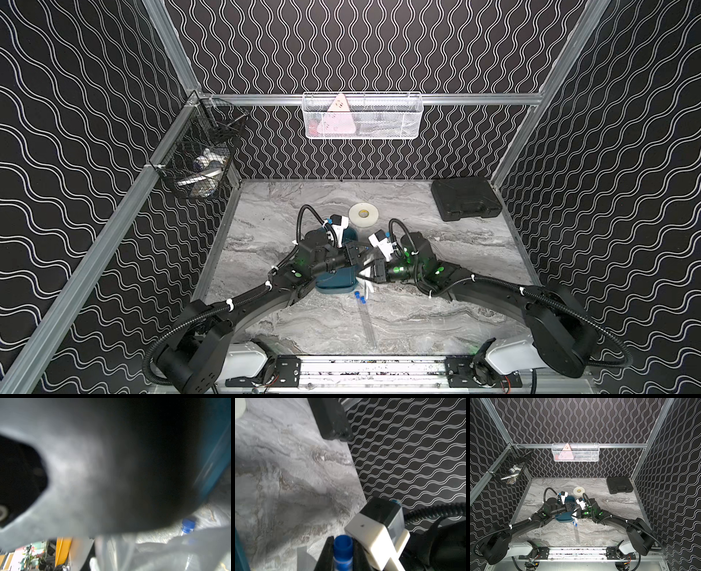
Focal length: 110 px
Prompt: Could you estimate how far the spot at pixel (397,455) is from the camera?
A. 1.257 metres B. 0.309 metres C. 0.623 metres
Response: C.

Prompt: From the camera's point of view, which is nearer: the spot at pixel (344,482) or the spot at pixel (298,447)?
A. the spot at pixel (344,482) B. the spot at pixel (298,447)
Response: B.

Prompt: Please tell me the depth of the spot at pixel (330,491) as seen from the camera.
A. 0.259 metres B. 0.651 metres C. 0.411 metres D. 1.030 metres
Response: C.

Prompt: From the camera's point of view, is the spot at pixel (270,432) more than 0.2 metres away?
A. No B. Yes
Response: B.

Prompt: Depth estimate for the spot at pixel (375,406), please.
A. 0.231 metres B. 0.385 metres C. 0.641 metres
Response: C.

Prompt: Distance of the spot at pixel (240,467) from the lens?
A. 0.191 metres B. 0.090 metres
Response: A.

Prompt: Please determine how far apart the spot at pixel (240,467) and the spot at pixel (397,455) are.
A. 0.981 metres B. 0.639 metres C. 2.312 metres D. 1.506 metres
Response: B.

